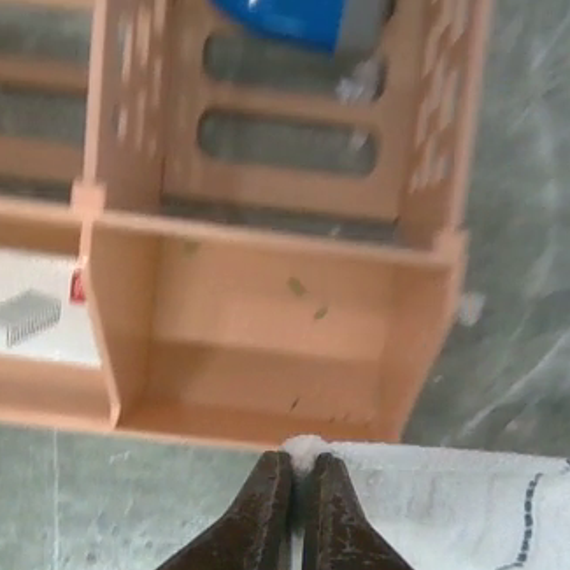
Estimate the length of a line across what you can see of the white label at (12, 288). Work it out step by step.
True size ≈ 2.9 cm
Edges: (5, 354), (17, 251)
Apparent size = √((17 − 5)² + (354 − 251)²) = 104 px
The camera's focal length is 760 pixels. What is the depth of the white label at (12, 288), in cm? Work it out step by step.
Depth = focal length × true size / apparent size = 760 × 2.9 / 104 = 21.2 cm
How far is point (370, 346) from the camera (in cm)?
26.2
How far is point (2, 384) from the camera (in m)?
0.222
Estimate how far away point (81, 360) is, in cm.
21.7
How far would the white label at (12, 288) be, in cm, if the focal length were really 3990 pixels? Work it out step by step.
Depth = focal length × true size / apparent size = 3990 × 2.9 / 104 = 111.3 cm
